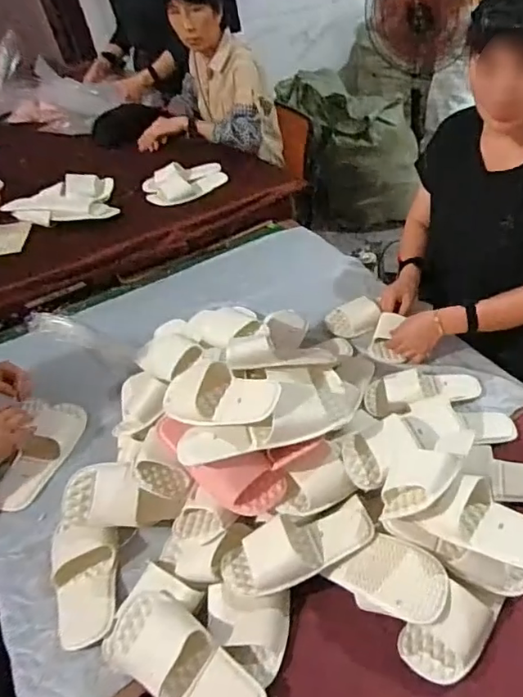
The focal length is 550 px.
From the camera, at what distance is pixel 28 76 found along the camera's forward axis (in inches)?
99.28

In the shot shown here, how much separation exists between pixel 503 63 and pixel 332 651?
0.998m

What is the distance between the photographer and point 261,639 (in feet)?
2.595

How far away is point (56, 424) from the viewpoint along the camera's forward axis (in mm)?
1174

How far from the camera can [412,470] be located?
2.638 ft

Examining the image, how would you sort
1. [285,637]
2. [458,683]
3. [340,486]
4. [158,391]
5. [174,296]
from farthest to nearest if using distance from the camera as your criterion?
[174,296]
[158,391]
[340,486]
[285,637]
[458,683]

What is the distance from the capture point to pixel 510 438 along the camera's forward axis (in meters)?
0.976

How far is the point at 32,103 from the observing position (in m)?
2.445

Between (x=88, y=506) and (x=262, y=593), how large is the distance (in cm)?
34.7

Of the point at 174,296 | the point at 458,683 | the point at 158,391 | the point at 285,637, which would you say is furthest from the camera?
the point at 174,296

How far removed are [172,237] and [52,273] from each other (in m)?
0.327

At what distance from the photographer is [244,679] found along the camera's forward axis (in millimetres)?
749

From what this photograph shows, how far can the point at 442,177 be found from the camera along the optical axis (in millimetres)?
1260

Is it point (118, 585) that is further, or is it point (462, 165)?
point (462, 165)

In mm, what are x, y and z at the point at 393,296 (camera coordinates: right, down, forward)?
(319, -119, 1253)

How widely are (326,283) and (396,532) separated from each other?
850 millimetres

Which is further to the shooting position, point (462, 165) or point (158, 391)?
point (462, 165)

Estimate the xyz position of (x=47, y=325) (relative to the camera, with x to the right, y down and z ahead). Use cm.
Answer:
(-52.6, -5.6, 151.7)

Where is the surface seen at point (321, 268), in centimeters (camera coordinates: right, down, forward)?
(18.3, -22.4, 154.3)

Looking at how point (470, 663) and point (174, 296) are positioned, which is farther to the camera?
point (174, 296)

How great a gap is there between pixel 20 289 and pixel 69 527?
76.6 cm

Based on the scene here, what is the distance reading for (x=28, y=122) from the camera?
244.0 cm

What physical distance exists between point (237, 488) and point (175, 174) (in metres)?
1.133
